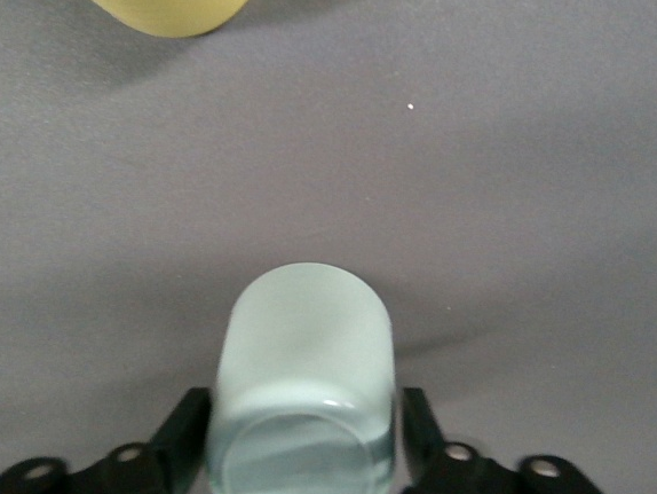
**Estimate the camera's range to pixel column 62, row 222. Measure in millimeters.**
around 188 millimeters

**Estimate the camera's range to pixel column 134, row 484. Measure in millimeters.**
around 99 millimeters

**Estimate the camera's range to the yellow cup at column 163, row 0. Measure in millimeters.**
around 139 millimeters

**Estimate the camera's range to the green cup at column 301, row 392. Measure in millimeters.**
around 119 millimeters

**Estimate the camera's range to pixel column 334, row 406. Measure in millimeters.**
around 118 millimeters

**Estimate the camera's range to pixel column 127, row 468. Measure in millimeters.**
around 107 millimeters

